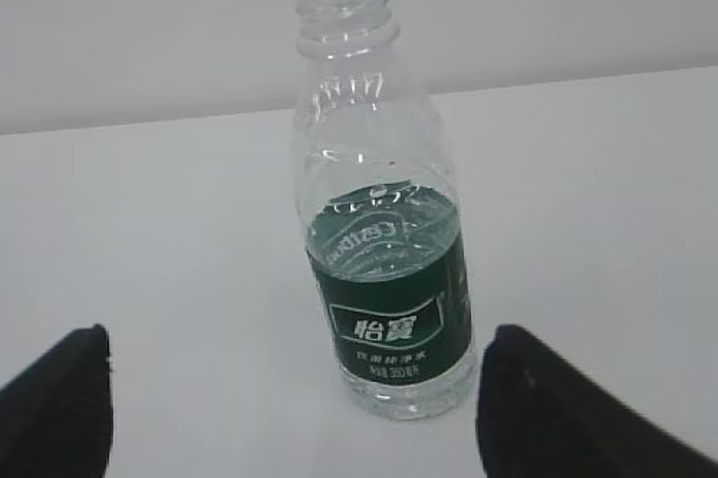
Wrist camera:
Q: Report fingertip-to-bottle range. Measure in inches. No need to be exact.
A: 5
